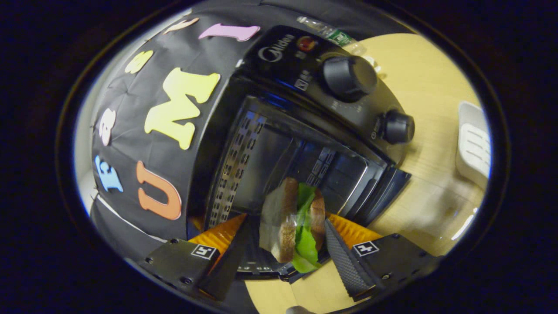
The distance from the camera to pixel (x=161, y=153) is 41.8cm.
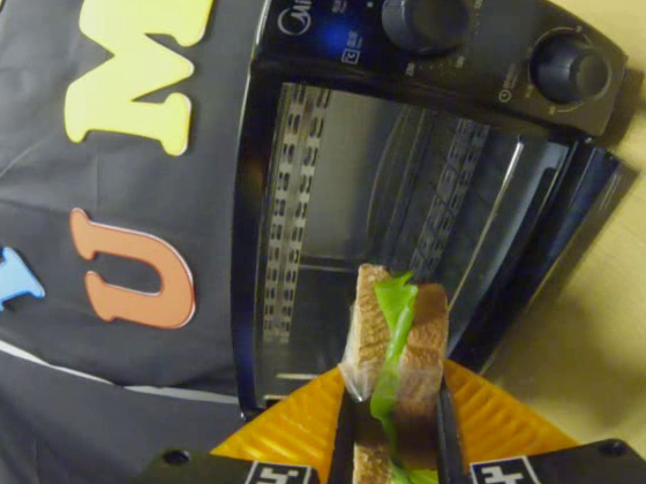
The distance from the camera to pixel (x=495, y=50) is 11.5cm.
